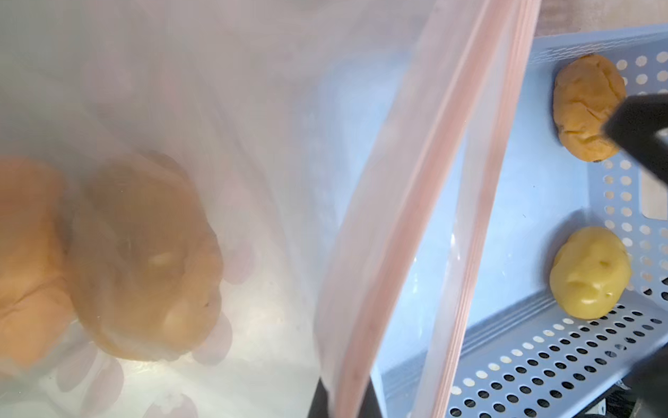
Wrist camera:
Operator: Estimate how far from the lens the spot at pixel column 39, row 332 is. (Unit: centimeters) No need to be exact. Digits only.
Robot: 17
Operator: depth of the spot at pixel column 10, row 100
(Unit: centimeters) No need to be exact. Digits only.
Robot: 18
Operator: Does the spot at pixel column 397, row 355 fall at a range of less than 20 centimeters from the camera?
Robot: nope
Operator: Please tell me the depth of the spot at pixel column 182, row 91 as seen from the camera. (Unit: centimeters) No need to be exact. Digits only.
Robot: 21
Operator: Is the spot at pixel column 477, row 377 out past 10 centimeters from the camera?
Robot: yep
